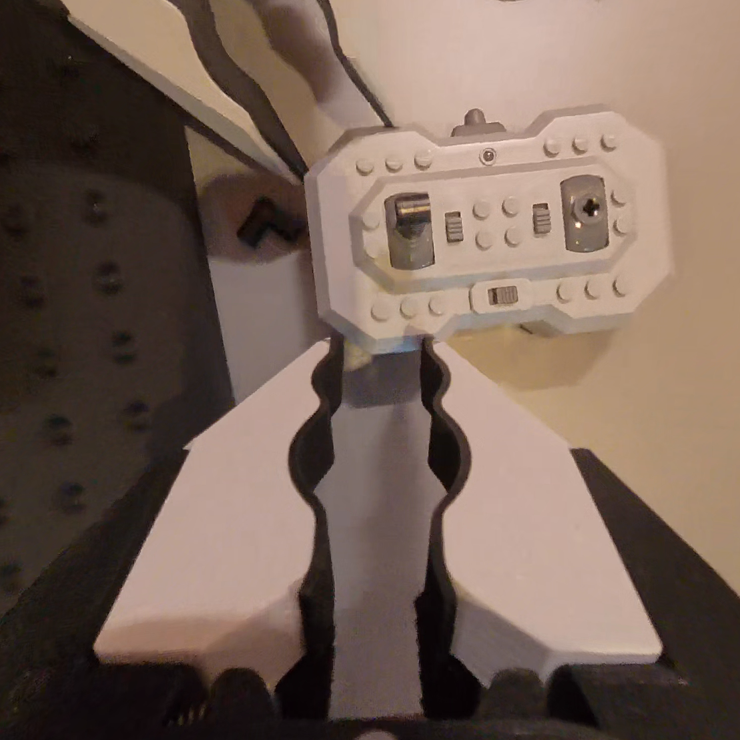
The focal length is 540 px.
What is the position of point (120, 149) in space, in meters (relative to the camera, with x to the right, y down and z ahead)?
(-0.075, -0.066, 0.167)

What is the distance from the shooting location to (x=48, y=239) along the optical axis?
166 mm

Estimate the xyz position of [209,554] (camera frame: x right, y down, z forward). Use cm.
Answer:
(-2.2, 2.6, 7.4)

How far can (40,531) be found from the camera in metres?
0.165

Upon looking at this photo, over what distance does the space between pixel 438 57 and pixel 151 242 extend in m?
0.113

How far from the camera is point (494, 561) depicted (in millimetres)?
72

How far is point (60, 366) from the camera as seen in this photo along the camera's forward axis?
0.166 metres

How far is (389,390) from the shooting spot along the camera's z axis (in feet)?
0.607

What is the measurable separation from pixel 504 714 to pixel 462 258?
4.51 inches

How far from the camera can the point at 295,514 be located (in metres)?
0.080

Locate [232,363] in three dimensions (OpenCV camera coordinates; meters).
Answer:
(-0.047, -0.002, 0.186)

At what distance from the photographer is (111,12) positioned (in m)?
0.125

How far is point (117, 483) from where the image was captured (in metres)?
0.166

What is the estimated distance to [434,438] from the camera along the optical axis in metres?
0.107
